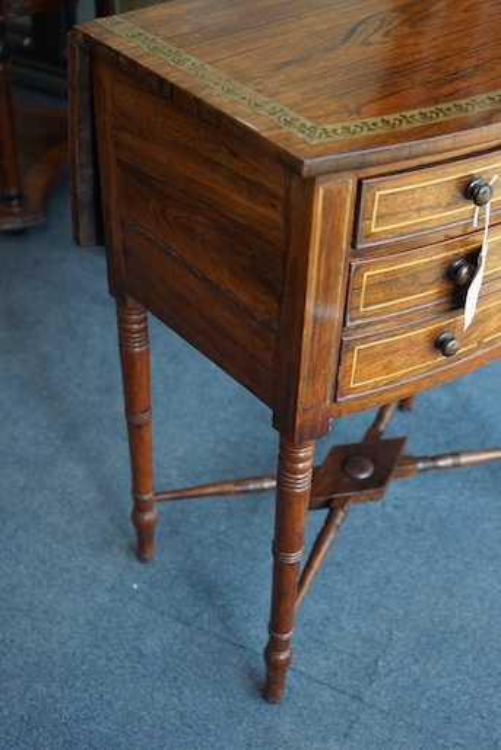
please estimate depth for the table side panel
Answer in meters. Leave out the unit. -> 2.01
Tell me how far into the scene the turned column leg in background near x=138, y=420 sits, measured from the camera. Answer in meters. Leave out the unit. -> 2.38
dist the leg foot near x=288, y=559 to the white price tag near x=479, y=267? Answer in meters. Leave out the unit. -> 0.47
How far is the leg foot near x=288, y=559 from where the picture was taken? Answer in meters. Leave out the unit. -> 2.14
Okay, the point at x=492, y=629 versus the point at x=294, y=469: which one's closer to the camera? -> point at x=294, y=469
i need the depth for the white price tag
Answer in meters. Leave out the unit. -> 1.93
Distance of the point at x=285, y=232 from the lens? Answer in meters. Leave out the unit. -> 1.85
